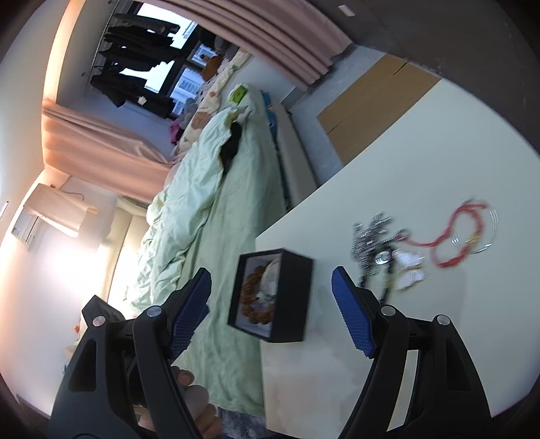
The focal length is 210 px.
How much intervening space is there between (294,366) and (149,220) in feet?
5.675

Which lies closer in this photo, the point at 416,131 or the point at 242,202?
the point at 416,131

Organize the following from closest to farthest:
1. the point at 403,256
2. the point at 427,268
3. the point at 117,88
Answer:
the point at 427,268, the point at 403,256, the point at 117,88

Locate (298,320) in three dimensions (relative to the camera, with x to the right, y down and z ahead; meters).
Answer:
(0.036, 0.133, 0.240)

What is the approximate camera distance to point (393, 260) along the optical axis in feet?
0.618

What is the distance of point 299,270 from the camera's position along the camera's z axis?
26.1 centimetres

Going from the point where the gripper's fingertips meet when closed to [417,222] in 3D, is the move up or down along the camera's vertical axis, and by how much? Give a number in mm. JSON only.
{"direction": "up", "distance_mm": 30}

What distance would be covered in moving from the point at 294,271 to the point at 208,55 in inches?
105.68

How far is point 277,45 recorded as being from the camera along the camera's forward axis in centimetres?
108.4

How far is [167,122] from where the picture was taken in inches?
94.88

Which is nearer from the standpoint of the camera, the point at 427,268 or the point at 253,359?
the point at 427,268

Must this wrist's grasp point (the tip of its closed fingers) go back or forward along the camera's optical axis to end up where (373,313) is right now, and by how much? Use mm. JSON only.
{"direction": "back", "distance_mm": 57}

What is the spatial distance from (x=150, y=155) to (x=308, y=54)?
162.8 cm

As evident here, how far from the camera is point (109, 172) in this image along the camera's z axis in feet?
5.866

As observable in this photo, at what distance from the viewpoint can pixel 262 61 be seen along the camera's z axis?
4.236 ft

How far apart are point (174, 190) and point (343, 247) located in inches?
49.29

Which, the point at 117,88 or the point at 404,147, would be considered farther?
the point at 117,88

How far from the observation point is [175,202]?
1219mm

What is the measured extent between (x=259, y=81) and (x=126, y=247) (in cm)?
215.5

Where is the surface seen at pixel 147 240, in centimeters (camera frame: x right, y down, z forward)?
(-93.1, 18.4, 137.3)

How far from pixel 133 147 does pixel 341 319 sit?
2.107 metres

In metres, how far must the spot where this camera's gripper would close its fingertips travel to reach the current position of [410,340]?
0.091

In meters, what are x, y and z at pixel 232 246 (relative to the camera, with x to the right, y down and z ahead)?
(-0.097, 0.074, 0.512)

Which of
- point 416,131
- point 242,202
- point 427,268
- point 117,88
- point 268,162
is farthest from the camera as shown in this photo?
point 117,88

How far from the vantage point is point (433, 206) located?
16.7cm

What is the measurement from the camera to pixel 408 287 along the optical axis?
0.164 m

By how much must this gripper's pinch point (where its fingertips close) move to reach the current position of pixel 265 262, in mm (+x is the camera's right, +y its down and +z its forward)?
(-9, 36, 196)
